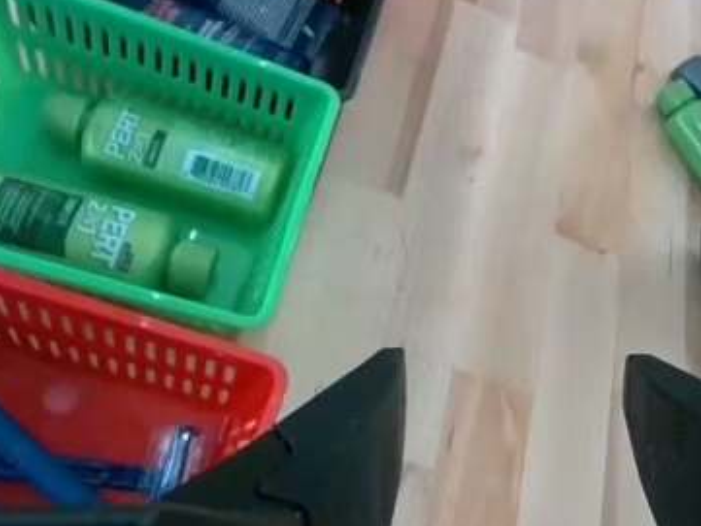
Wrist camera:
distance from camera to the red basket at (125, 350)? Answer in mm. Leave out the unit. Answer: 244
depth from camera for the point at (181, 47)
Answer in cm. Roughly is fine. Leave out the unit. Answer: 28
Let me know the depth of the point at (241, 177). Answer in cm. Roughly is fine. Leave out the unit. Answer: 29
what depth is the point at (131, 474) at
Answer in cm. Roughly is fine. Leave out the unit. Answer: 25
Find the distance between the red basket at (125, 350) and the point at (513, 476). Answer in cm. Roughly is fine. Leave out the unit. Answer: 18
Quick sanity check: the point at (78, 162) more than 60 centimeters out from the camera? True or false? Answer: false
